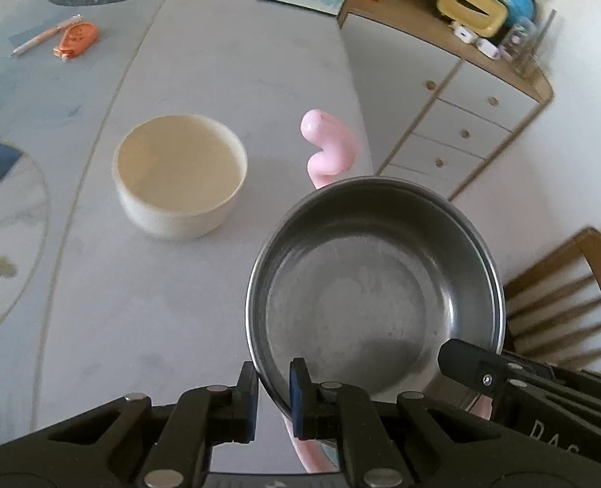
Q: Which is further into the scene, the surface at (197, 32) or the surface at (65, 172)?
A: the surface at (197, 32)
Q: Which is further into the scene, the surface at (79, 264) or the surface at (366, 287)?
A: the surface at (79, 264)
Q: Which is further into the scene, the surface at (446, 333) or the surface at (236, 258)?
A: the surface at (236, 258)
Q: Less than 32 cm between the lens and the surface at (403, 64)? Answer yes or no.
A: no
